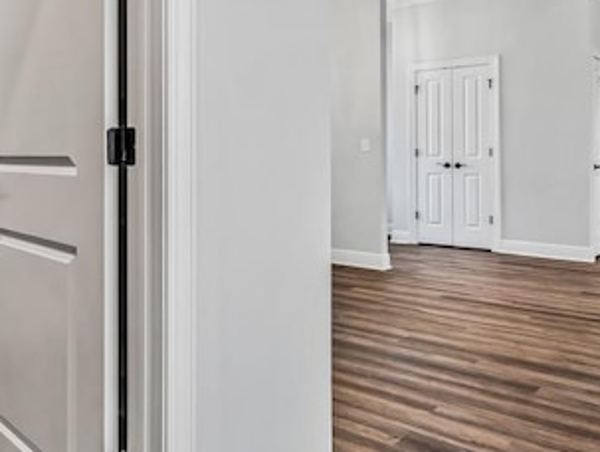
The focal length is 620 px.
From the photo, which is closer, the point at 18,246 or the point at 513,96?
the point at 18,246

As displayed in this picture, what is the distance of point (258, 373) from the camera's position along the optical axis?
161 cm

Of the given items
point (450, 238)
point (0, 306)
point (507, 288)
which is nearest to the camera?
point (0, 306)

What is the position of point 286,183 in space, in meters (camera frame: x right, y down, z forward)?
(-0.04, -0.12, 1.64)

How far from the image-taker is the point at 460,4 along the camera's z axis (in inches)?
270

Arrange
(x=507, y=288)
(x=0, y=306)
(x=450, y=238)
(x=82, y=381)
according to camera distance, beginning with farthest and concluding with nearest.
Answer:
(x=450, y=238), (x=507, y=288), (x=0, y=306), (x=82, y=381)

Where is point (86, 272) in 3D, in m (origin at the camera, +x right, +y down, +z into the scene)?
(-0.50, 0.10, 1.42)

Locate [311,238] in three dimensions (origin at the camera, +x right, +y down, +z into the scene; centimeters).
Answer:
(3, 3, 177)

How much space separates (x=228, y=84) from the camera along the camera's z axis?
1.43 metres

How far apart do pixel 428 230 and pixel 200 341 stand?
619 cm

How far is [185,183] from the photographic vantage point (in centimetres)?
131

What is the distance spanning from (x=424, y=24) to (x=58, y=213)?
253 inches

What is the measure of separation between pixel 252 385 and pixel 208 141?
0.62m

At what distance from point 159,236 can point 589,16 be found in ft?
19.8

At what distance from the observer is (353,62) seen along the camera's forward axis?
19.4 feet

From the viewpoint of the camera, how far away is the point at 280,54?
158 cm

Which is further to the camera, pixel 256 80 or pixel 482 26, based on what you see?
pixel 482 26

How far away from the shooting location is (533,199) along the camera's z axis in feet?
21.4

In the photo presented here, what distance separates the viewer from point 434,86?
7.12m

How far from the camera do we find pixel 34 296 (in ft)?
5.37

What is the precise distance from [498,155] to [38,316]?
19.2ft

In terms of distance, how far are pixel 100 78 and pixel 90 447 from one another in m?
0.84

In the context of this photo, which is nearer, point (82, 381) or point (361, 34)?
point (82, 381)
